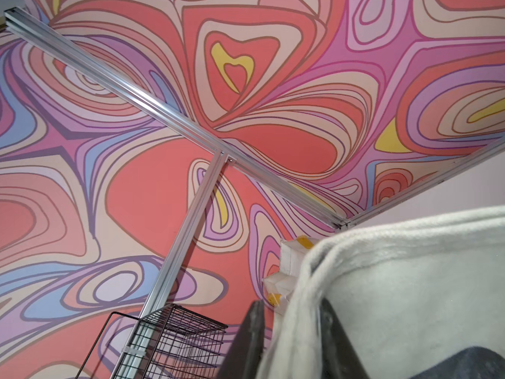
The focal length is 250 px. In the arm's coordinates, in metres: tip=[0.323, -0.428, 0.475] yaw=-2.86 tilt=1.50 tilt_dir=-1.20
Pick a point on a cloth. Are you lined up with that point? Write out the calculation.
Cloth: at (486, 294)
Where the gripper would land, going straight down: (382, 356)
Error right in the image ≈ 0.046 m
Error up in the image ≈ 0.017 m
Image right, in the arm's axes = (cos(yaw), sin(yaw)) = (cos(-2.86), sin(-2.86)) = (-0.961, -0.278)
Image up, in the arm's axes = (-sin(yaw), cos(yaw)) = (0.278, -0.961)
Move = error right * image right + error up * image up = 0.046 * (-0.961, -0.278) + 0.017 * (0.278, -0.961) = (-0.039, -0.029) m
Target = tip + move = (0.323, -0.428) + (-0.039, -0.029) = (0.284, -0.457) m
Distance to move = sqrt((-0.039)^2 + (-0.029)^2) = 0.049 m
Lined up (within 0.02 m)? 0.049 >= 0.02, so no
